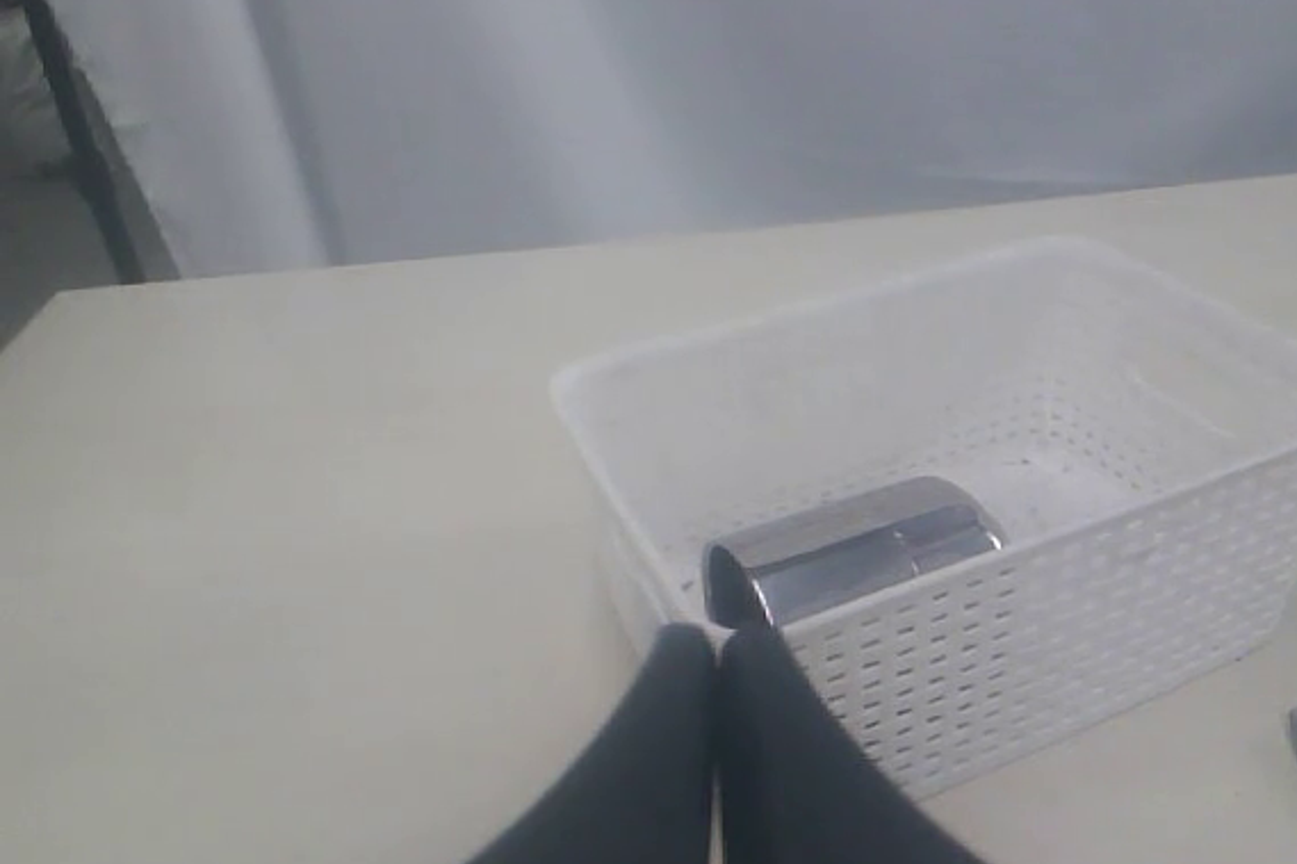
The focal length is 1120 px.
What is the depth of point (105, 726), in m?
0.371
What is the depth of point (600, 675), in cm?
37.6
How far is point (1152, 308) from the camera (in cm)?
40.1
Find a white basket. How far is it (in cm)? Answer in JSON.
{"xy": [1152, 443], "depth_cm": 41.3}
